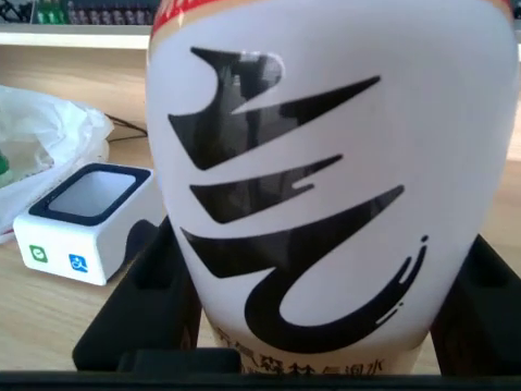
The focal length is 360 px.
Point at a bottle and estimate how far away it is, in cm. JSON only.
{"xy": [329, 212], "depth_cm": 6.0}
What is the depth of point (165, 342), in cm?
6.9
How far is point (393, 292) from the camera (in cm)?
7.0
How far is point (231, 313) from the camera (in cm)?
7.7
